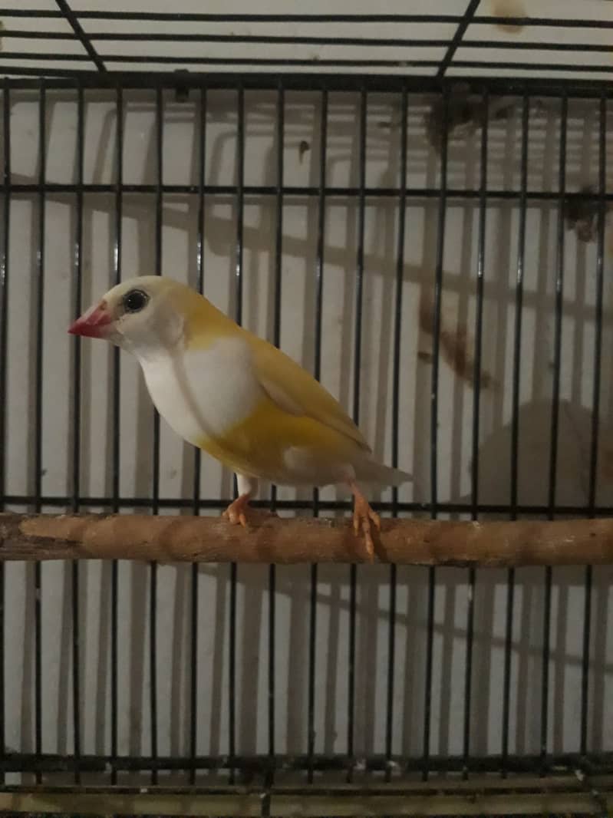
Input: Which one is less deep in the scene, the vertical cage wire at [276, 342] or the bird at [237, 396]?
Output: the bird
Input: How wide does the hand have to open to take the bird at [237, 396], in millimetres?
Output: 37 millimetres
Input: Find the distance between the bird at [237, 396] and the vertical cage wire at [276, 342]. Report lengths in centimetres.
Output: 9 centimetres
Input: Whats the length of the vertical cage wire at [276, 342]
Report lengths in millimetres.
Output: 265 millimetres
